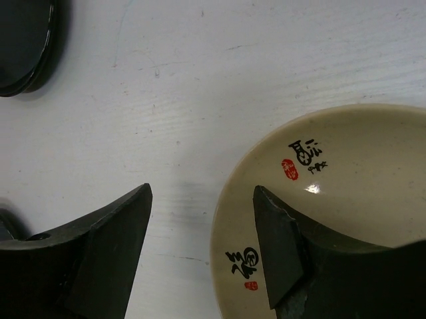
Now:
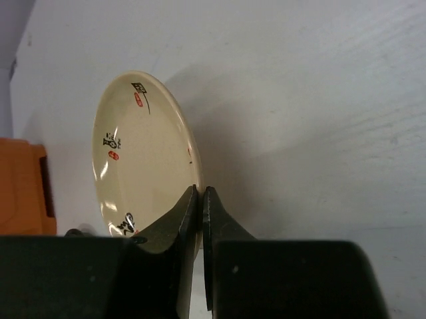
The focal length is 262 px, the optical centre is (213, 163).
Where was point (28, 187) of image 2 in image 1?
out of view
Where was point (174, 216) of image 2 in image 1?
on the gripper
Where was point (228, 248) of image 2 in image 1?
on the gripper
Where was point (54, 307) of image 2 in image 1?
on the gripper
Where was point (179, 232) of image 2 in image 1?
on the gripper
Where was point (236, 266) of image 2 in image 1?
on the gripper
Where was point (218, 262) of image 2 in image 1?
on the gripper
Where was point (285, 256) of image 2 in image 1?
on the gripper
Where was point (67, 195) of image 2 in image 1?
out of view
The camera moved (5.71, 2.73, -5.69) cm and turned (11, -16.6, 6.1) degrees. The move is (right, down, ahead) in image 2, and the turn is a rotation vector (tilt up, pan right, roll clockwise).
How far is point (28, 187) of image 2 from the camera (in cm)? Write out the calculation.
Match in image 1: out of view, so can't triangulate
Estimated depth ~ 47.9 cm
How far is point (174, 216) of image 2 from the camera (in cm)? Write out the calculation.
Match in image 1: it moves with the camera, so can't triangulate
Estimated depth ~ 9.5 cm
